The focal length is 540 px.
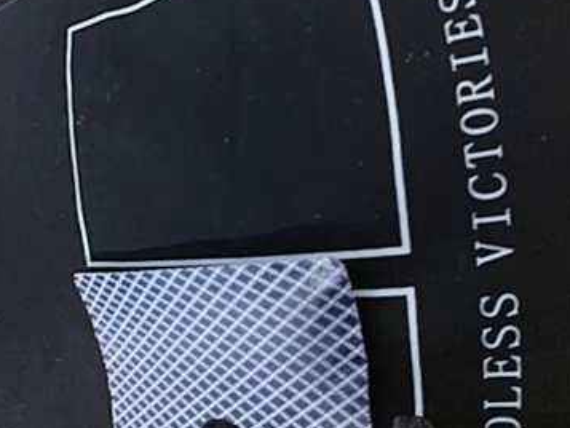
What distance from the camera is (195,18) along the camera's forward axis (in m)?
0.13

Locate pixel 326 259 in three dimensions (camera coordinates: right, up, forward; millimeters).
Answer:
(8, -9, 108)

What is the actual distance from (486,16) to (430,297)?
5.3cm

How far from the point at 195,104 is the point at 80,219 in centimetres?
5.4

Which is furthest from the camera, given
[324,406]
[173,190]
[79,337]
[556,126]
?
[79,337]

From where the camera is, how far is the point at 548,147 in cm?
8.5

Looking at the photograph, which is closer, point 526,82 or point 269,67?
point 526,82

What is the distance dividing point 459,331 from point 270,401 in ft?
0.15

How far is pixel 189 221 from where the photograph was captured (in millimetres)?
129

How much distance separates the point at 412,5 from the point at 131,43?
7.9cm

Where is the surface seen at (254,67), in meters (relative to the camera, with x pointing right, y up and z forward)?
(-0.007, 0.033, 0.118)

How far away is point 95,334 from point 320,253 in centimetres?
8.0

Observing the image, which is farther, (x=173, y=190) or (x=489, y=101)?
(x=173, y=190)

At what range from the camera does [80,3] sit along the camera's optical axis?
152 millimetres

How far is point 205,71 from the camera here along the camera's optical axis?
126mm

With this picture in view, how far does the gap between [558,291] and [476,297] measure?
1.5 cm

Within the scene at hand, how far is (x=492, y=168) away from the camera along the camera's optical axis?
3.59 inches

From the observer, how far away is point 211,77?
12.5cm

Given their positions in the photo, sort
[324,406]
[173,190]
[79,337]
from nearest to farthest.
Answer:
[324,406], [173,190], [79,337]

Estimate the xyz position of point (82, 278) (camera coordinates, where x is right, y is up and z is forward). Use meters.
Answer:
(-0.060, -0.020, 0.153)

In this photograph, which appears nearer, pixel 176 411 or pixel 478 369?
pixel 478 369

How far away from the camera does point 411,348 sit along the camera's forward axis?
0.327ft

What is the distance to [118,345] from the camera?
145 millimetres
